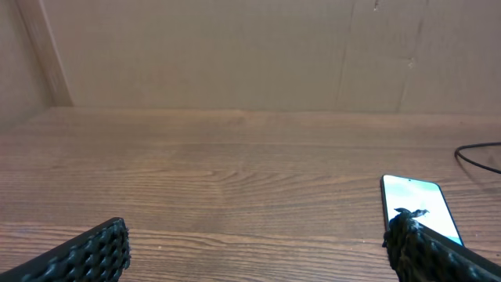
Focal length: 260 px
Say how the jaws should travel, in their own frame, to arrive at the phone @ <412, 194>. right 22.1 cm, down 14.4 cm, forward 20.7 cm
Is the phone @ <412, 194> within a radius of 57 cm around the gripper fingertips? yes
